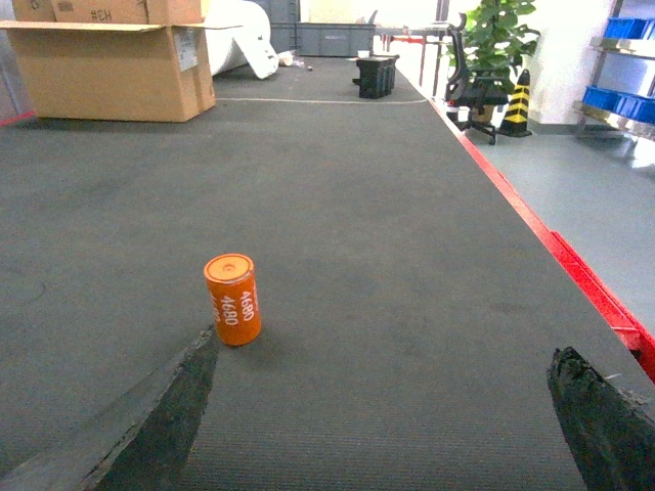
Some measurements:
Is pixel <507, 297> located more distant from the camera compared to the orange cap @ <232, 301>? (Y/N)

Y

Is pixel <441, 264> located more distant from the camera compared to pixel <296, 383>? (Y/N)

Y

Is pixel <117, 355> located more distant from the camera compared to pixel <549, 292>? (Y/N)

N

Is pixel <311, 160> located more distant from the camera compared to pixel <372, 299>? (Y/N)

Y

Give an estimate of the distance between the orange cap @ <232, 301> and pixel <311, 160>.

60.0 cm

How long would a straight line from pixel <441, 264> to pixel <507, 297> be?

9.4 cm

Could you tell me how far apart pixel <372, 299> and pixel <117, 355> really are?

26.8 cm

